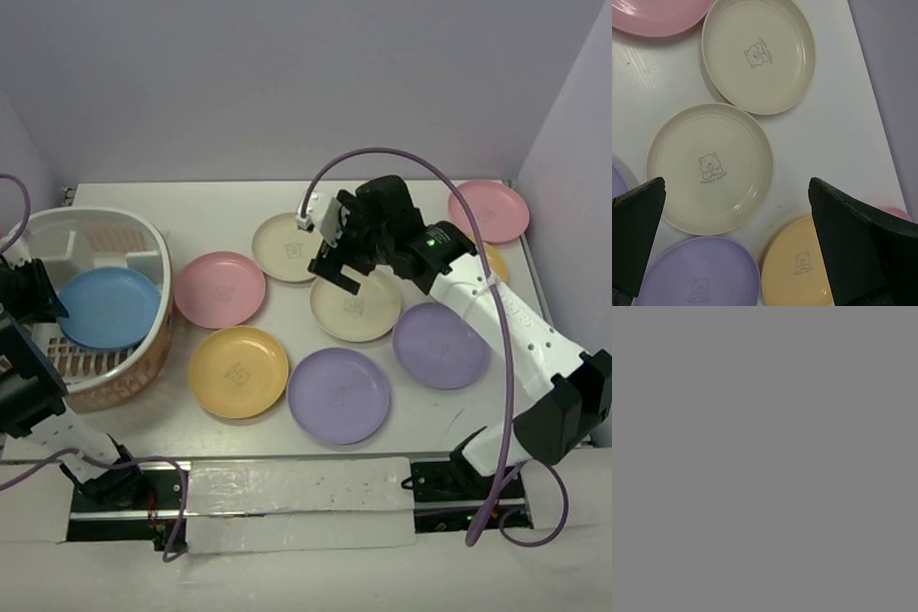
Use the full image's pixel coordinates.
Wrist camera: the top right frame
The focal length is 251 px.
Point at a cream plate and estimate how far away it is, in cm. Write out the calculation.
Location: (709, 167)
Endpoints: (687, 110), (735, 227)
Size in pixels = √((735 - 687)² + (227 - 110)²) = 126 px
Physical size ≈ 19.5 cm
Distance from the camera = focal length · physical size / size in pixels = 251 · 19.5 / 126 = 38.8 cm
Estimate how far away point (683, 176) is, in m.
0.374
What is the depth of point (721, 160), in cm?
39.5
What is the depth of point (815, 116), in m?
0.464
